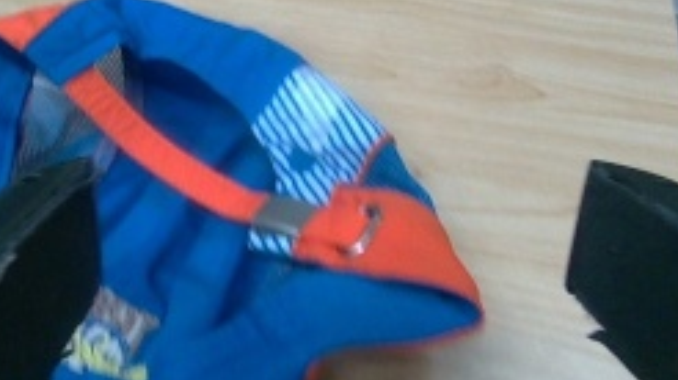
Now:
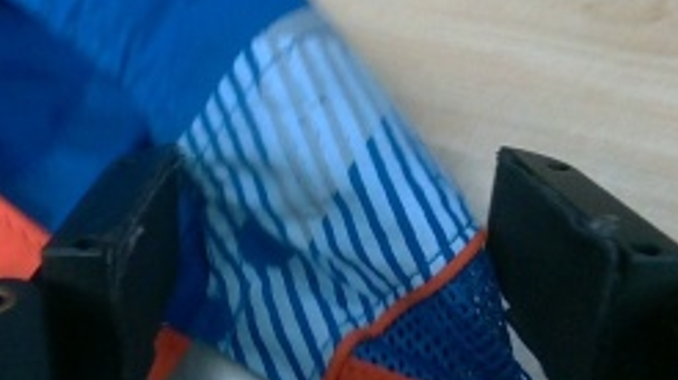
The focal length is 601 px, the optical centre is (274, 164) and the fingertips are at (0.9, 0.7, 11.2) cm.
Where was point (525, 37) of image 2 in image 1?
[427, 97]
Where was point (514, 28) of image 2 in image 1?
[421, 93]
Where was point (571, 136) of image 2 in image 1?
[452, 138]
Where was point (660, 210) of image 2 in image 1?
[497, 166]
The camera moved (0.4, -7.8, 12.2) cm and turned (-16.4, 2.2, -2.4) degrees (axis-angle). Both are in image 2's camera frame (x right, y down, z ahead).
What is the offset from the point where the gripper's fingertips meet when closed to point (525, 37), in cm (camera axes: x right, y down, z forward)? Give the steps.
Same point in image 1: (427, 97)
Lens distortion: small
Without the rotation = (427, 97) rotated by (16.4, -2.2, 2.4) degrees = (420, -80)
Parallax in y = -80 - 37 = -117 px
Pixels from centre = -80 - 164 = -244 px
Depth = (focal length * move down - pixels from centre * move ahead) / parallax = (601 * (-7.8) - (-244) * 12.2) / (-117) = (-4687.8 - (-2976.8)) / (-117) = -1711 / (-117) = 14.6 cm
Right of the camera = (x - centre x) * depth / focal length = (525 - 274) * 14.6 / 601 = 6.1 cm
Down from the camera = (y - centre y) * depth / focal length = (37 - 164) * 14.6 / 601 = -3.1 cm
Offset = (right, down, depth) - fingertips = (6.1, -3.1, 14.6) - (0.9, 0.7, 11.2) = (5.2, -3.8, 3.4) cm
Would closing now pinch that exact spot? no
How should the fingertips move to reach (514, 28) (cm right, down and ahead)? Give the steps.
Same point in image 1: (421, 93)
Lens distortion: small
Without the rotation = (421, 93) rotated by (16.4, -2.2, 2.4) degrees = (414, -85)
Parallax in y = -85 - 28 = -113 px
Pixels from centre = -85 - 164 = -249 px
Depth = (focal length * move down - pixels from centre * move ahead) / parallax = (601 * (-7.8) - (-249) * 12.2) / (-113) = (-4687.8 - (-3037.8)) / (-113) = -1650 / (-113) = 14.6 cm
Right of the camera = (x - centre x) * depth / focal length = (514 - 274) * 14.6 / 601 = 5.8 cm
Down from the camera = (y - centre y) * depth / focal length = (28 - 164) * 14.6 / 601 = -3.3 cm
Offset = (right, down, depth) - fingertips = (5.8, -3.3, 14.6) - (0.9, 0.7, 11.2) = (4.9, -4.0, 3.4) cm
Would closing now pinch that exact spot? no
